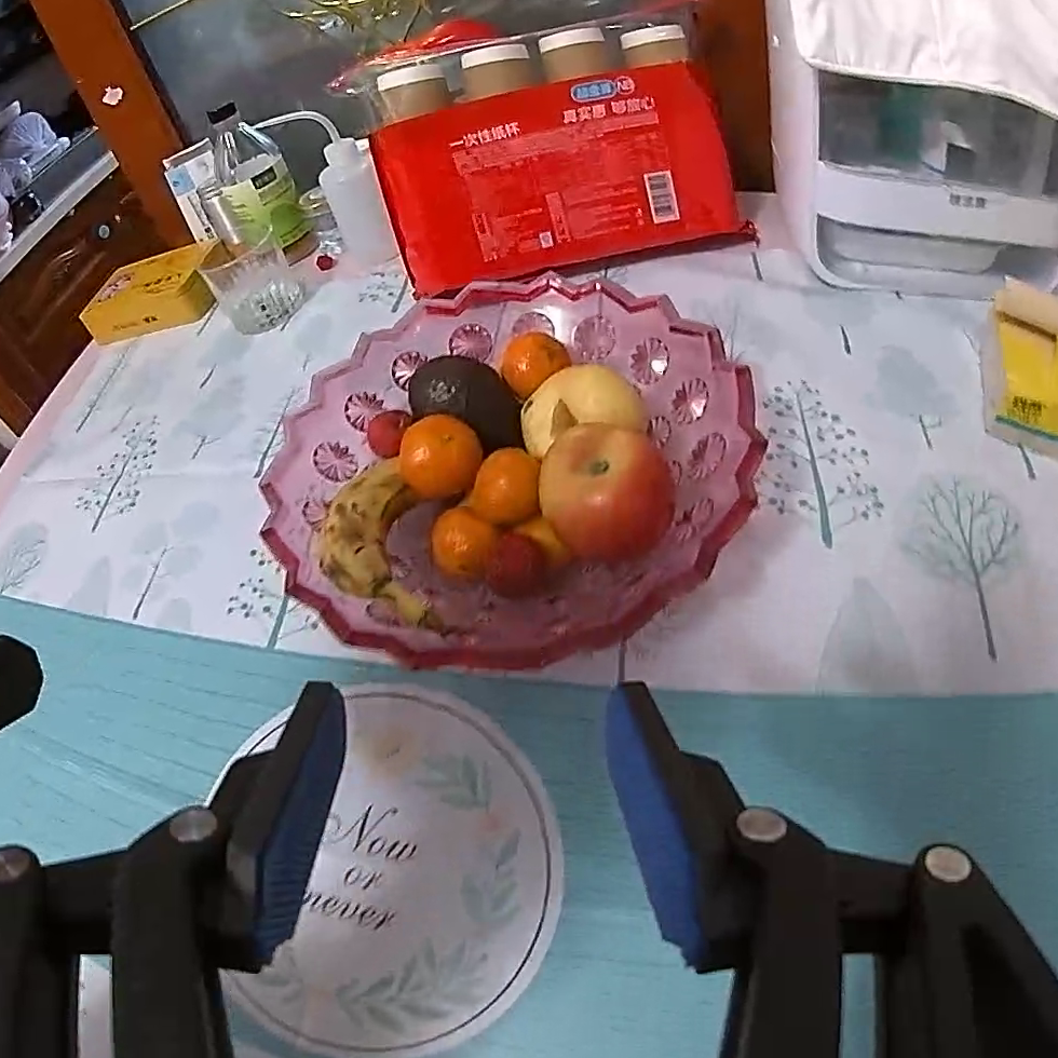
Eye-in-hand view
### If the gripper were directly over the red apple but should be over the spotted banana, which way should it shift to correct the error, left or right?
left

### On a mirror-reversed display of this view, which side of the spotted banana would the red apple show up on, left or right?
left

